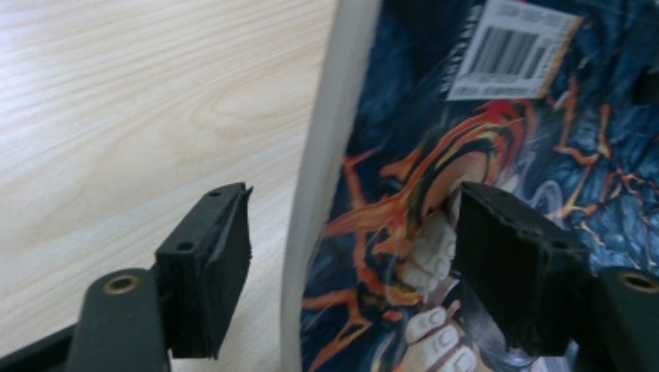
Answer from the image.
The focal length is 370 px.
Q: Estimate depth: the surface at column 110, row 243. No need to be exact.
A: about 125 mm
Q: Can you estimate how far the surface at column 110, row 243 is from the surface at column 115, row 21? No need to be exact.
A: about 132 mm
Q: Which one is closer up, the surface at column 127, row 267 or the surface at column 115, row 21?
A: the surface at column 127, row 267
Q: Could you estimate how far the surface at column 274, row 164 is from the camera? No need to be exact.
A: about 161 mm
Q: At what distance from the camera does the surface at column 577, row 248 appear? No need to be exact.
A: about 64 mm
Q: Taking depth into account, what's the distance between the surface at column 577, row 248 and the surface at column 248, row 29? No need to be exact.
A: about 203 mm
